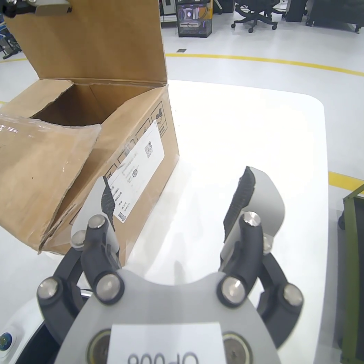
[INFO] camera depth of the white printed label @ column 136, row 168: 8.8 inches
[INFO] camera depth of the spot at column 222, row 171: 13.2 inches
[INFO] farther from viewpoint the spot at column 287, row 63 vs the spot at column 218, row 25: the spot at column 218, row 25
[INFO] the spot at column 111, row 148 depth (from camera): 7.2 inches
